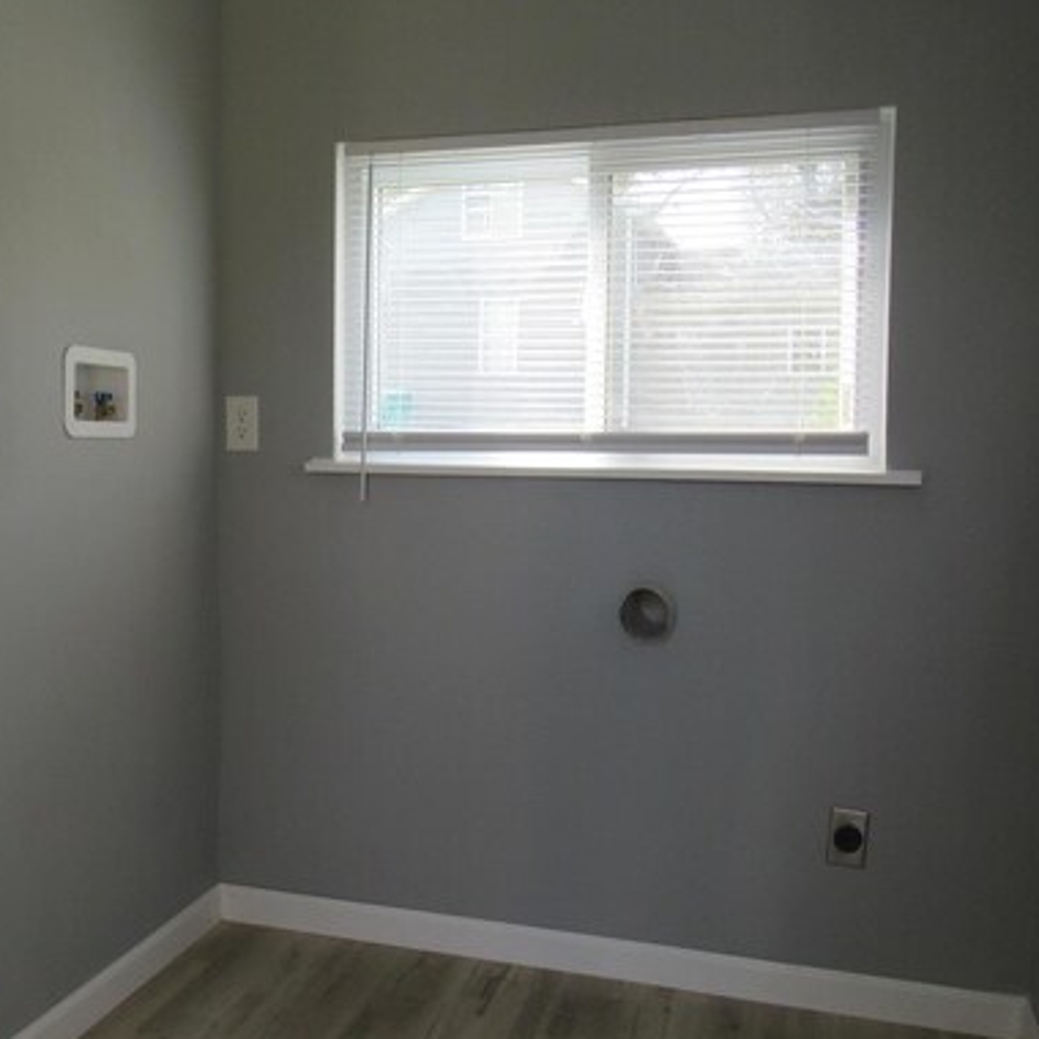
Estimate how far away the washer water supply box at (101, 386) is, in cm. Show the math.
Edges: (100, 348), (100, 438)
Actual size ≈ 18.5 cm
Apparent size = 438 - 348 = 90 px
Focal length ≈ 1180 px
Distance = focal length × actual size / apparent size = 1180 × 18.5 / 90 = 242.6 cm
